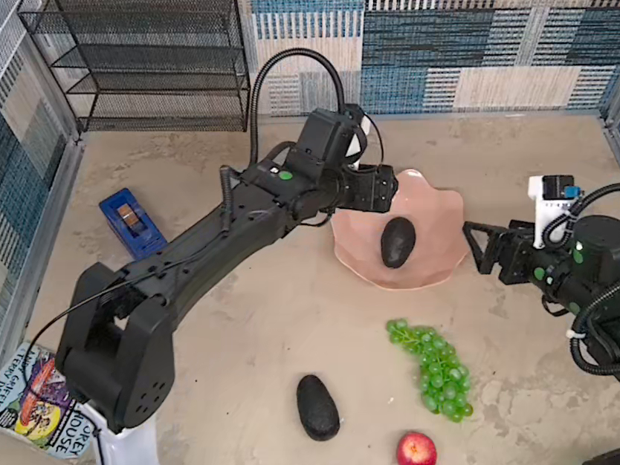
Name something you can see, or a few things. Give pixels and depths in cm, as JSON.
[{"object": "dark avocado", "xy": [318, 413], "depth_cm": 79.7}, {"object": "green grape bunch", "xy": [446, 385], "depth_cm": 82.9}, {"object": "red apple", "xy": [416, 452], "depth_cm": 76.4}]
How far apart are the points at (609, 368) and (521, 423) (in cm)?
30.9
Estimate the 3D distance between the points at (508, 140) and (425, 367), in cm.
55.5
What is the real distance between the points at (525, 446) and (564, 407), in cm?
9.0
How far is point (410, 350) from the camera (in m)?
0.888
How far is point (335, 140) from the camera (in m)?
0.679
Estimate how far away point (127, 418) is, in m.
0.488
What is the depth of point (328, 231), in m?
0.993
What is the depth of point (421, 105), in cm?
126.2
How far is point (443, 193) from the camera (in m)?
1.041
